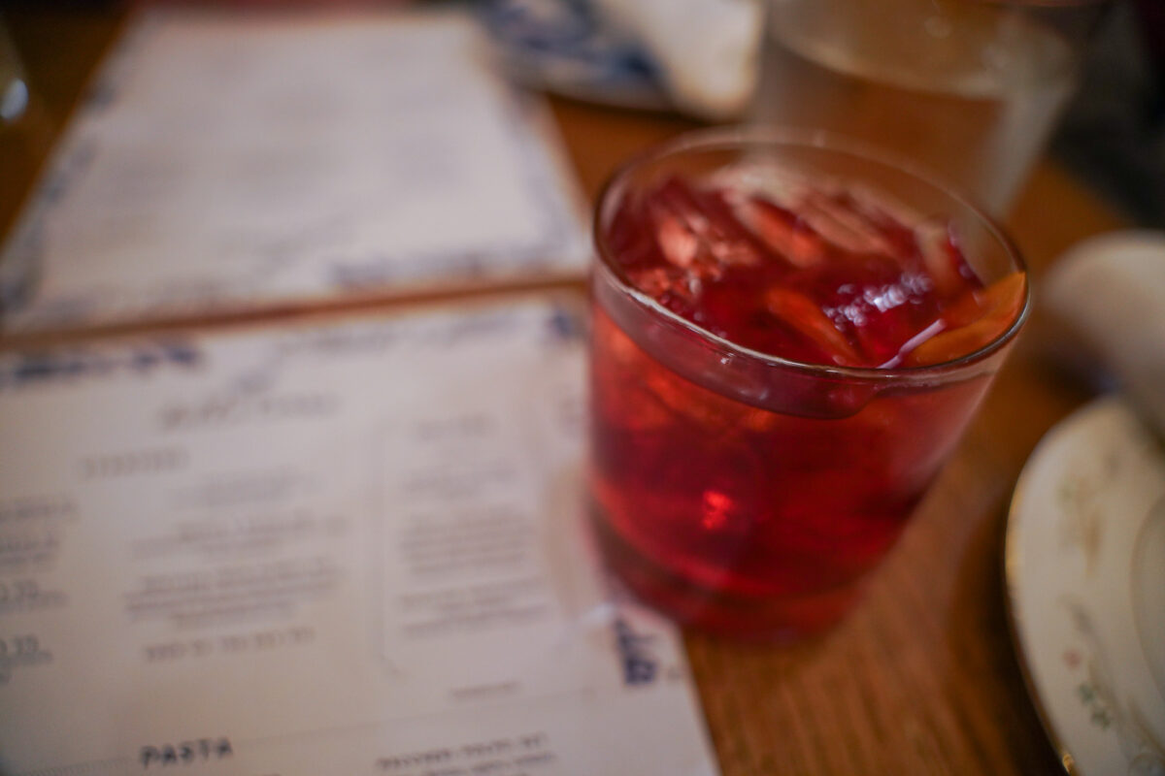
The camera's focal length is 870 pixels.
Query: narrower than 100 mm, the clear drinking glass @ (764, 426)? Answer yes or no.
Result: Yes
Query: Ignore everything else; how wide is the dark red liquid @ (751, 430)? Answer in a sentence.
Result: Side to side, the width of the dark red liquid @ (751, 430) is about 80 mm.
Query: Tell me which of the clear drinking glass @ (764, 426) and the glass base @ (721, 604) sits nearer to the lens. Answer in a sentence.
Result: Looking at the clear drinking glass @ (764, 426) and the glass base @ (721, 604), the camera sits closer to the clear drinking glass.
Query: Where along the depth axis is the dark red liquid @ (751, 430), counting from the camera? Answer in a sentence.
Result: From the lens, the dark red liquid @ (751, 430) is about 155 mm away.
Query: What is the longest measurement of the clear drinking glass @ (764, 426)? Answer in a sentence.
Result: Along its longest axis, the clear drinking glass @ (764, 426) measures 96 mm.
